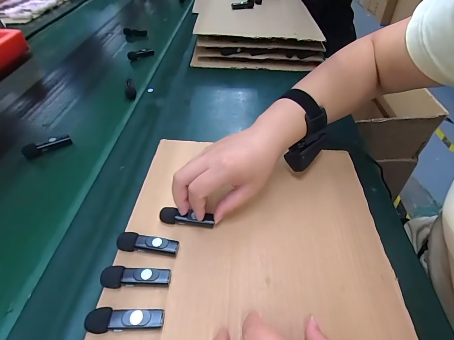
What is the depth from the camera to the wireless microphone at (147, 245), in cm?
29.2
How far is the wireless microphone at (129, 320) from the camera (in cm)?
24.0
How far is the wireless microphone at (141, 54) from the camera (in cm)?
66.8
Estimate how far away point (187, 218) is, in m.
0.312
